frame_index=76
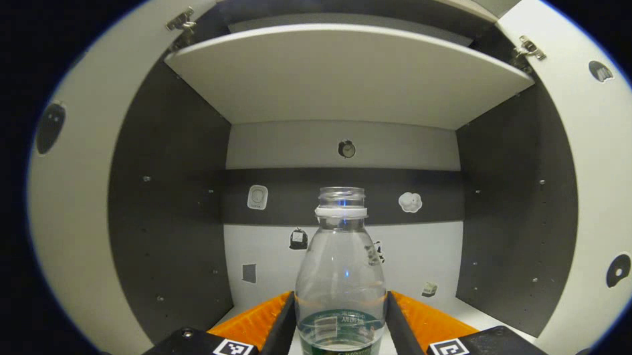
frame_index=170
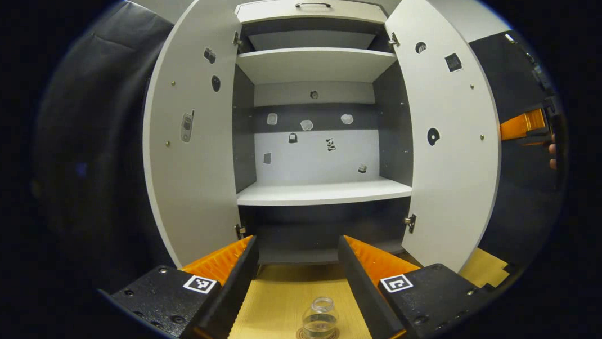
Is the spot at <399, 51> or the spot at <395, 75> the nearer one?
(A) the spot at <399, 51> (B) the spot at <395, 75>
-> A
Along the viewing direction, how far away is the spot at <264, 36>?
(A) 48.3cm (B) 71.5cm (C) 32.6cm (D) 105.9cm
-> A
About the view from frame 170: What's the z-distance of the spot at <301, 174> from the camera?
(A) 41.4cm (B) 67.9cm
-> B
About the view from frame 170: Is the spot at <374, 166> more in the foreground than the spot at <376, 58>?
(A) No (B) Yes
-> A
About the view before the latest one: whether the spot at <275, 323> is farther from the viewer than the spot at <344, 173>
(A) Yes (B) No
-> B
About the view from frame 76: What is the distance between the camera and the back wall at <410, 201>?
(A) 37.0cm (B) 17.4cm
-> A
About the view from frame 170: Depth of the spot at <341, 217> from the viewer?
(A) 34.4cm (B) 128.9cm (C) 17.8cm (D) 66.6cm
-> D
